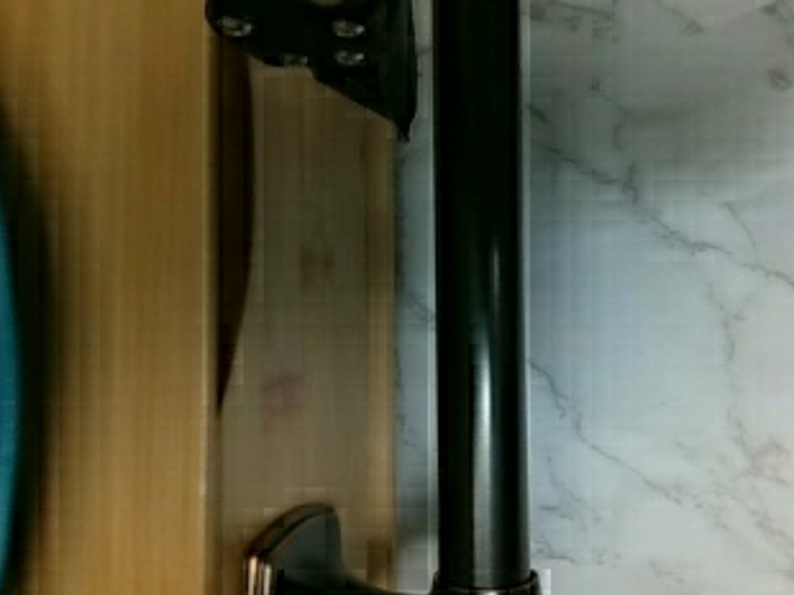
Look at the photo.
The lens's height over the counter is 26.8 centimeters.
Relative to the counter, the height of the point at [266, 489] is 9.7 centimeters.
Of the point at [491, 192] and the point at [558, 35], the point at [558, 35] is lower.
